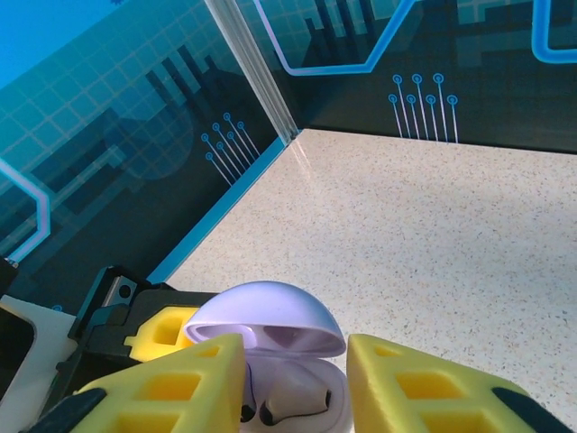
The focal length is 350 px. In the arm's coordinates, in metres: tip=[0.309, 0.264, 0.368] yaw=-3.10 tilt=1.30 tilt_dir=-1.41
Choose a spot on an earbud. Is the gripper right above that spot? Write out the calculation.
Earbud: at (302, 397)
Where the gripper would land: (316, 374)
Offset right in the picture ≈ -0.005 m
Offset up in the picture ≈ -0.005 m
Picture right, in the arm's axes = (cos(yaw), sin(yaw)) = (cos(-3.10), sin(-3.10)) = (-0.999, -0.042)
Picture up, in the arm's axes = (-sin(yaw), cos(yaw)) = (0.042, -0.999)
Move = offset right · picture right + offset up · picture up = -0.005 · (-0.999, -0.042) + (-0.005) · (0.042, -0.999) = (0.005, 0.005) m
New position = tip + move = (0.309, 0.264) + (0.005, 0.005) = (0.314, 0.269) m
Distance to move = √(0.005² + 0.005²) = 0.007 m
Lined up (within 0.02 m)? 0.007 < 0.02, so yes
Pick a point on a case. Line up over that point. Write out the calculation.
Case: at (270, 310)
Where the gripper would land: (316, 374)
Offset right in the picture ≈ -0.003 m
Offset up in the picture ≈ 0.008 m
Picture right, in the arm's axes = (cos(yaw), sin(yaw)) = (cos(-3.10), sin(-3.10)) = (-0.999, -0.042)
Picture up, in the arm's axes = (-sin(yaw), cos(yaw)) = (0.042, -0.999)
Move = offset right · picture right + offset up · picture up = -0.003 · (-0.999, -0.042) + 0.008 · (0.042, -0.999) = (0.003, -0.008) m
New position = tip + move = (0.309, 0.264) + (0.003, -0.008) = (0.312, 0.256) m
Distance to move = √(0.003² + (-0.008)²) = 0.009 m
Lined up to begin with (within 0.02 m)? 0.009 < 0.02, so yes
